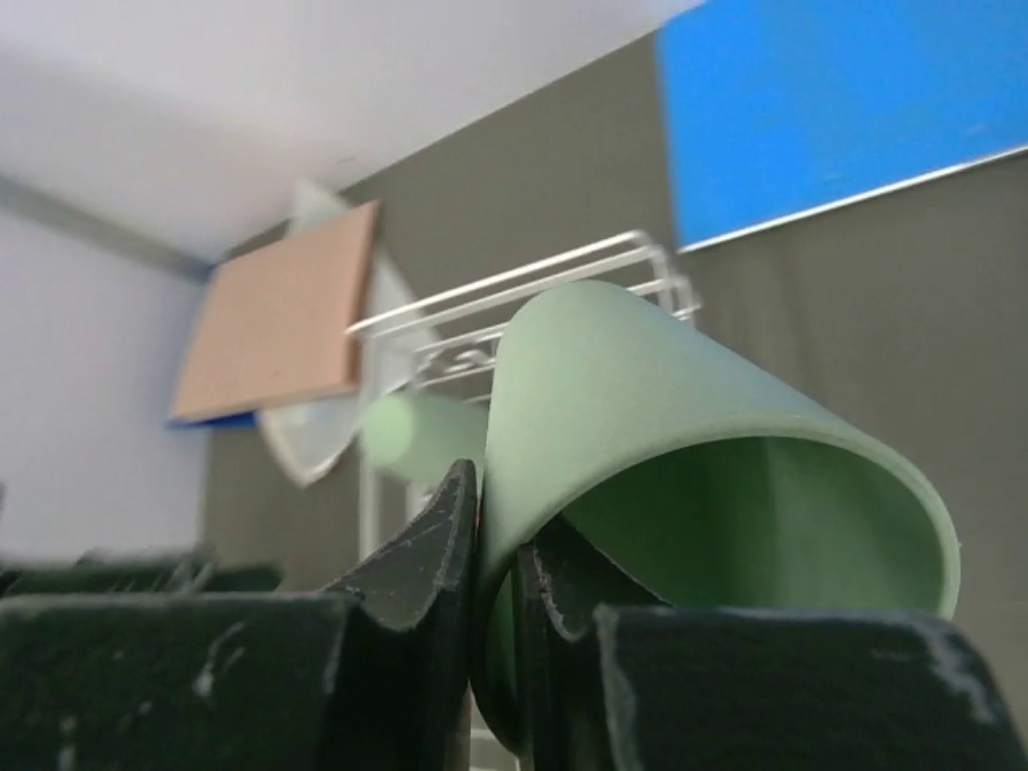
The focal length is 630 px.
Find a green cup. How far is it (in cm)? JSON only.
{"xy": [415, 434], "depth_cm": 39.6}
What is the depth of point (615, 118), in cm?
58.4
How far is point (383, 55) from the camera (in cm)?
60.5
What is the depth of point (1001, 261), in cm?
39.6
